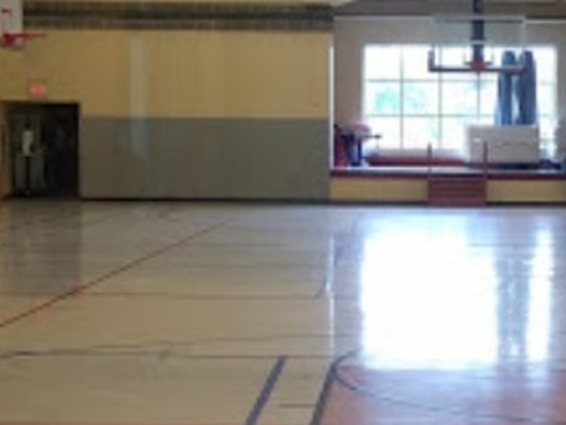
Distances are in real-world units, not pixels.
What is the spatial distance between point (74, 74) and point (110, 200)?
229cm

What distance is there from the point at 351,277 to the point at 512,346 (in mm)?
3660

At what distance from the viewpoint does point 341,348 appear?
680 cm

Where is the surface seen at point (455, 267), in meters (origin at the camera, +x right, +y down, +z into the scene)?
(1.56, 0.49, 11.21)

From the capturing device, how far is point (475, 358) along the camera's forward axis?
6420 mm

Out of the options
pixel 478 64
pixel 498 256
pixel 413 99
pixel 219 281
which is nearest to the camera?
pixel 219 281

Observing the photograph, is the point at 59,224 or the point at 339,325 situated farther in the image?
the point at 59,224

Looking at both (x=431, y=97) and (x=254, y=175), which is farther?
(x=431, y=97)

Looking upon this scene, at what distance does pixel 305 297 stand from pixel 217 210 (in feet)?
38.7

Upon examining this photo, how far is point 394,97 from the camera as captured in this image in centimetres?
2787

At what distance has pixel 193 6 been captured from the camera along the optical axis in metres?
22.6

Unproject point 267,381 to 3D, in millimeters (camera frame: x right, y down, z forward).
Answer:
(-71, 795, 5894)

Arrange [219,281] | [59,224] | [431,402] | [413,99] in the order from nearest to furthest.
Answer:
[431,402], [219,281], [59,224], [413,99]

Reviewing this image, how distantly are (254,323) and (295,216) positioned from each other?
1173 centimetres

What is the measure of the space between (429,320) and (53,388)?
9.24 ft

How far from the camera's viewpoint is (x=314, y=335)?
726 centimetres

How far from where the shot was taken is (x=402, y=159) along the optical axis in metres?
27.0

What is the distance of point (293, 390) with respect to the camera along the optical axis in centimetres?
566

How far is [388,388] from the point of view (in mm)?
5662

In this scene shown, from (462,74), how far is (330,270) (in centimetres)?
1716

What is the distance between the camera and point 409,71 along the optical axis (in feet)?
90.8

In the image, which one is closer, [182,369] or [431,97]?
[182,369]

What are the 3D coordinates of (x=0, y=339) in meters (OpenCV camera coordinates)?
(-1.57, 0.72, 7.24)
